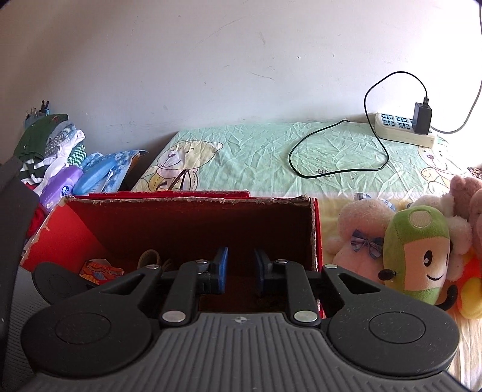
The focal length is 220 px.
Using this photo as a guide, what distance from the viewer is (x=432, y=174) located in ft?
1.09

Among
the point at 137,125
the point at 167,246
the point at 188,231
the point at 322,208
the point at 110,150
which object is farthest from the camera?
the point at 110,150

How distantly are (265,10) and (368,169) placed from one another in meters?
0.40

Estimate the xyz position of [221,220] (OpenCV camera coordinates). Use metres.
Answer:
(-0.018, 0.021, 0.193)

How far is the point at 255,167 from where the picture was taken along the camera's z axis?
0.43 metres

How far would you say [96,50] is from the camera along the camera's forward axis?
461 mm

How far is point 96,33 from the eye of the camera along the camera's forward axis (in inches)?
16.58

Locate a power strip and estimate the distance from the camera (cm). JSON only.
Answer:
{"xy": [404, 126], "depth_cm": 41.5}

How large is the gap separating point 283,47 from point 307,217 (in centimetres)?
44.5

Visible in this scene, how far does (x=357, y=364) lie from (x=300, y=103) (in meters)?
0.57

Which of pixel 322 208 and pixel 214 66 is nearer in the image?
pixel 322 208

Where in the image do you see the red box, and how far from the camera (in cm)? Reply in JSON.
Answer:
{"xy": [192, 223], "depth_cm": 20.2}

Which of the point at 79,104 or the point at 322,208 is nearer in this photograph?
the point at 322,208

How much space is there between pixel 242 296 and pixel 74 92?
82.8cm

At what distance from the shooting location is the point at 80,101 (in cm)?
59.0

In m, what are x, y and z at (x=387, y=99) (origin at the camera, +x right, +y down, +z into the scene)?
(0.373, -0.247, 0.450)

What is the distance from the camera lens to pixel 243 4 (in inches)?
14.50

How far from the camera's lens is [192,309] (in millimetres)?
59

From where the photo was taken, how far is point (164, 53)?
474mm
